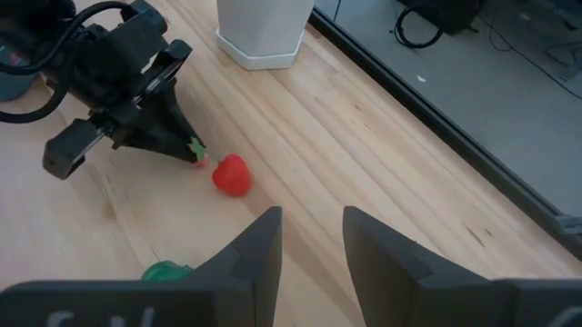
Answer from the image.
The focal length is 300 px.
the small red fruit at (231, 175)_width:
4.2 centimeters
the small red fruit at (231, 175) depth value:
30.0 centimeters
